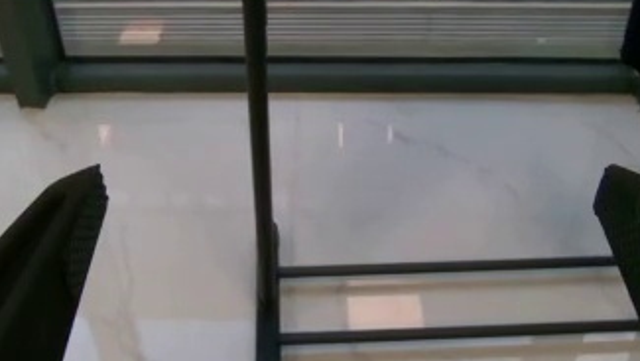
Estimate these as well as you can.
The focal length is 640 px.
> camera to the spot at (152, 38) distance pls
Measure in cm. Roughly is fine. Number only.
166
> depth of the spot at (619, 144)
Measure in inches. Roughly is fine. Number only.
55
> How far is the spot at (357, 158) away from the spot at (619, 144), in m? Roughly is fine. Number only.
0.56
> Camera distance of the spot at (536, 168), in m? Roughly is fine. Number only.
1.31
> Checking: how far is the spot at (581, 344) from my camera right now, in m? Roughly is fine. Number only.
1.00
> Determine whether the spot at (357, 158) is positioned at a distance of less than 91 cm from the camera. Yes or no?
No
